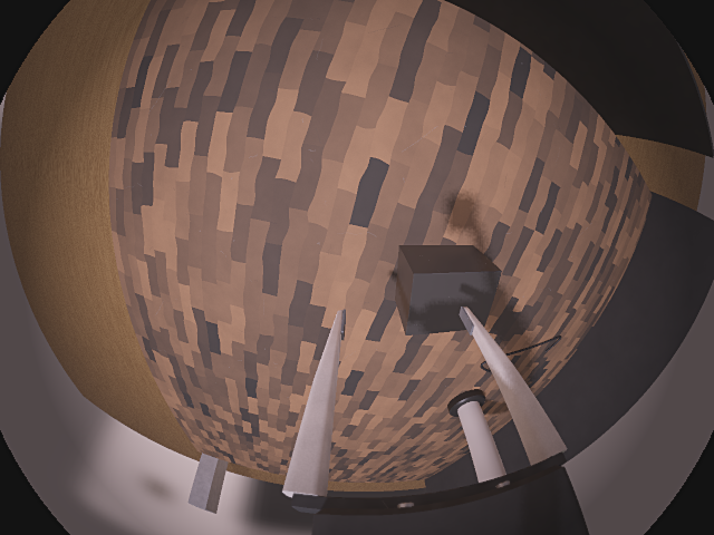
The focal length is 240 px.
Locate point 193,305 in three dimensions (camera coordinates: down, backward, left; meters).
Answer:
(0.060, -0.319, 0.255)

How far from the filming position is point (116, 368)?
1.418 meters

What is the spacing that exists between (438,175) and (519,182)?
11.7 cm

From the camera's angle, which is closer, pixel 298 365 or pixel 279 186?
pixel 279 186

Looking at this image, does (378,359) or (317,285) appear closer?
(317,285)

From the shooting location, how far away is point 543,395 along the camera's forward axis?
0.486 meters

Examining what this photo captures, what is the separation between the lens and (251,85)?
0.641ft

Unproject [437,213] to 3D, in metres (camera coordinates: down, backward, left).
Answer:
(-0.063, -0.271, -0.095)

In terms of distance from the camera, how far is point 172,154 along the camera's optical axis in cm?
21.9

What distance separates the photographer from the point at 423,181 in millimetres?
254

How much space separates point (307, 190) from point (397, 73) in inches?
6.49

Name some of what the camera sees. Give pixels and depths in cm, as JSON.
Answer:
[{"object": "box", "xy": [443, 287], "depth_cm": 23.0}]

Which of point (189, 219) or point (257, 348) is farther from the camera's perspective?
point (257, 348)

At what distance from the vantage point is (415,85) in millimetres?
204

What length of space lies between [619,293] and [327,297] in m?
0.671

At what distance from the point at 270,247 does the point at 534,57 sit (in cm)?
43.5

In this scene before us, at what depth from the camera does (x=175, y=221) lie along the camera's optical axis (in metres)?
0.258

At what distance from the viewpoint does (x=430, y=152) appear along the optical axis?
0.784 feet
